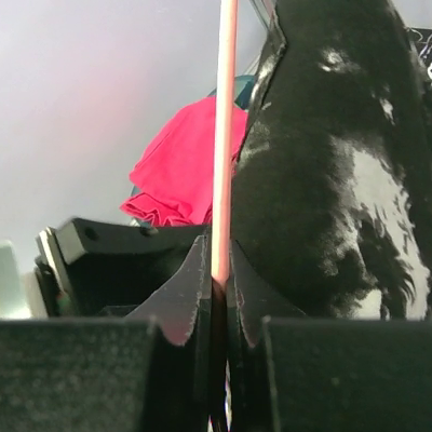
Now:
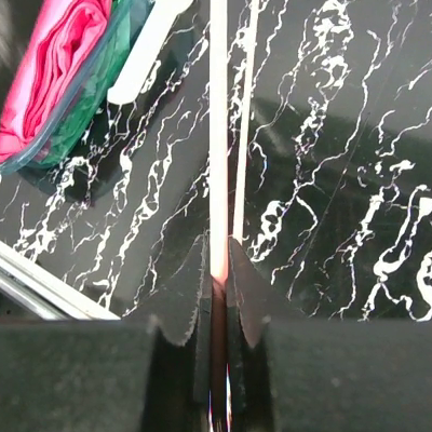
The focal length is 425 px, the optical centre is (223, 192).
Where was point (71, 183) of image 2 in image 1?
hidden
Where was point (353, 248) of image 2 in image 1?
out of view
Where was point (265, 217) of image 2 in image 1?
hidden
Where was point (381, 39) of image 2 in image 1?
out of view
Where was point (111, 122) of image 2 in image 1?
hidden
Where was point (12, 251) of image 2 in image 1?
hidden
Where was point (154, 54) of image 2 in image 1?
hidden
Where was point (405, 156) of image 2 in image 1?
out of view
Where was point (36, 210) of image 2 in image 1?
hidden
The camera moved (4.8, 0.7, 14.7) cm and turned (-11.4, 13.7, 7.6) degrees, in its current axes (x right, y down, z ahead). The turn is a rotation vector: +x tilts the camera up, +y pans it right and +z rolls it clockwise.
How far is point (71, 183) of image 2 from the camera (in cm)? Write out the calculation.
In image 1: hidden, so can't triangulate
Estimated depth ≈ 58.9 cm
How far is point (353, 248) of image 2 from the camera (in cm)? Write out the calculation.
In image 1: out of view, so can't triangulate
Estimated depth ≈ 43.6 cm
